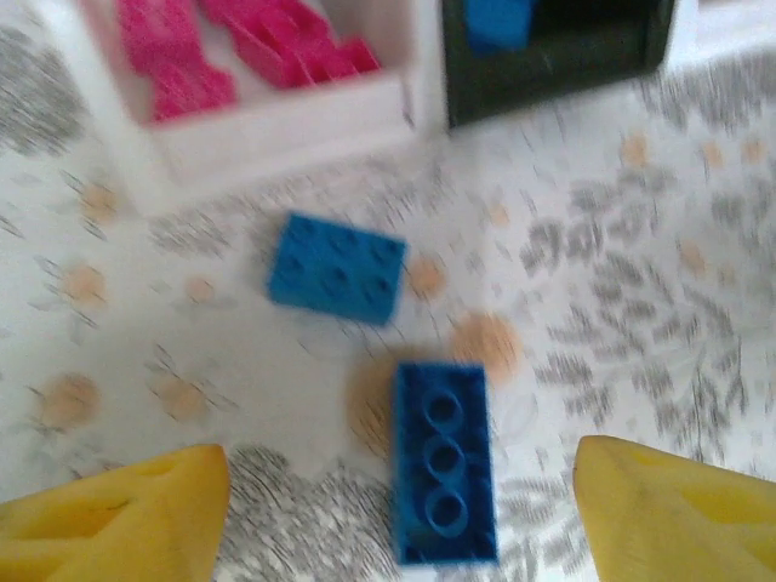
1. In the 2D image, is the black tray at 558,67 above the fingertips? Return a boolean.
True.
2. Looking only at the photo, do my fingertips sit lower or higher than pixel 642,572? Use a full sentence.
The fingertips are higher in the photo.
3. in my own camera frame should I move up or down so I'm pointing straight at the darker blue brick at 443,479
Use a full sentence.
Seen from the hand camera, aiming at the darker blue brick at 443,479 calls for a shift down.
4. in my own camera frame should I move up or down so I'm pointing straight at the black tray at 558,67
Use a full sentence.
Seen from the hand camera, aiming at the black tray at 558,67 calls for a shift up.
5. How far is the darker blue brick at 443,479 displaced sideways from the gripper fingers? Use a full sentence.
With respect to the gripper tips, the lateral displacement of the darker blue brick at 443,479 is 1.5 centimetres to the right.
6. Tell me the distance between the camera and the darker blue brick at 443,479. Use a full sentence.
The photo places the darker blue brick at 443,479 at a depth of 15.4 centimetres.
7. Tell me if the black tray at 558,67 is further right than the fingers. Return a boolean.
true
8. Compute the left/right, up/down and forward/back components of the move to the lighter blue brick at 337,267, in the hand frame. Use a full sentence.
The TCP reaches the lighter blue brick at 337,267 after a tool-frame translation of 2.2 centimetres to the left, 0.4 centimetres up and 9.1 centimetres forward.
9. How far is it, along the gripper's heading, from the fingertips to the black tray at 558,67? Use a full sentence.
Only counting the approach direction, the black tray at 558,67 is forward of the fingertip plane by 16.4 centimetres.
